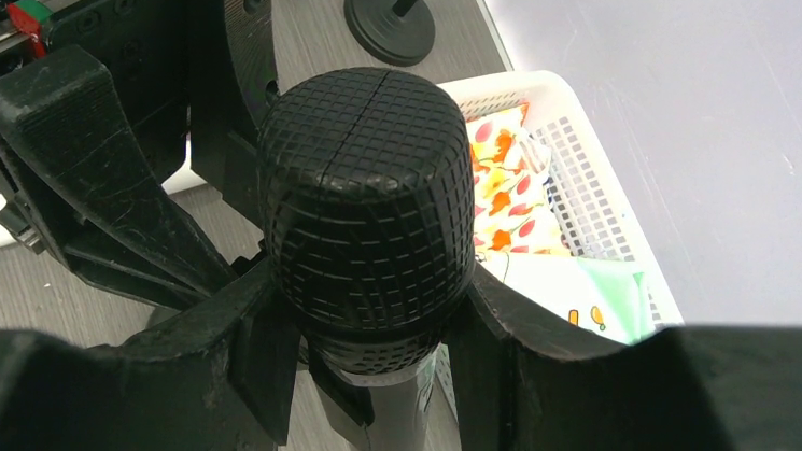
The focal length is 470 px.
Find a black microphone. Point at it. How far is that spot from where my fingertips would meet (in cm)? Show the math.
Where the fingertips would meet: pixel (373, 255), depth ~ 14.9 cm
Black microphone: pixel (368, 203), depth ~ 7.5 cm
Ahead = object depth - fingertip depth = 7.5 - 14.9 = -7.4 cm
Right of the fingertips ~ 0.1 cm
Down from the fingertips ~ -1.7 cm
Total distance = sqrt(ahead**2 + right**2 + down**2) = sqrt((-7.4)**2 + 0.1**2 + (-1.7)**2) = 7.6 cm
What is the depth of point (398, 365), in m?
0.107
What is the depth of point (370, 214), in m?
0.076
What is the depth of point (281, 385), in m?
0.110
